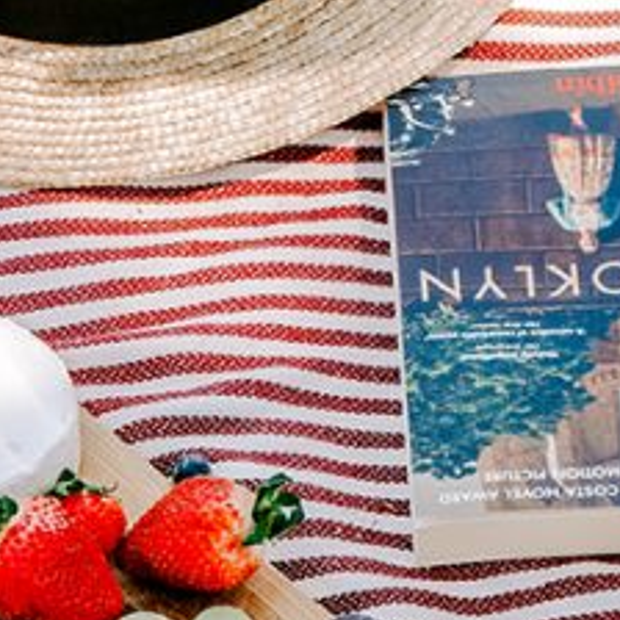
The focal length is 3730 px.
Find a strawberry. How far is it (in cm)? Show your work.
Location: (206, 532)
Edge pixels: (120, 563), (300, 505)
Size in pixels = √((300 − 120)² + (563 − 505)²) = 189 px
Real size ≈ 5.9 cm
Depth = focal length × real size ÷ size in pixels = 3730 × 5.9 ÷ 189 = 116.4 cm
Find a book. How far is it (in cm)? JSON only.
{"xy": [596, 316], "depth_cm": 128.4}
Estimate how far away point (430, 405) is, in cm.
127.2
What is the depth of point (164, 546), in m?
1.158
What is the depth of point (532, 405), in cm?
126.5
